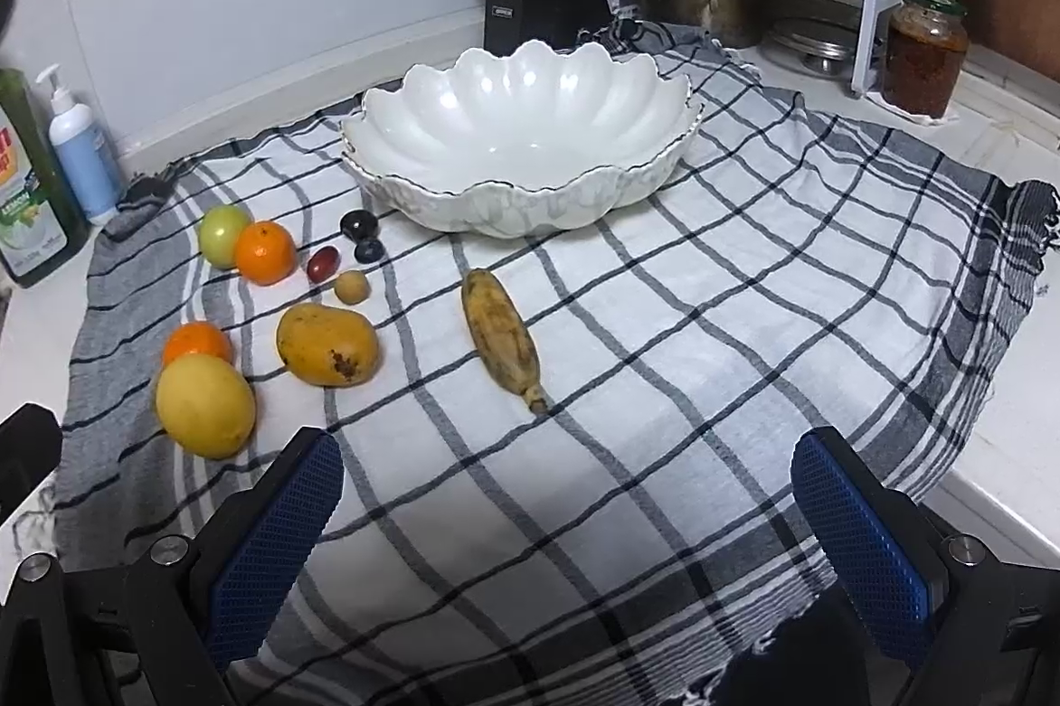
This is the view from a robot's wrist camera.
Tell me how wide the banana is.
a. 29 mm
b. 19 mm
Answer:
a
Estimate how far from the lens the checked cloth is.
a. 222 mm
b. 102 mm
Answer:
a
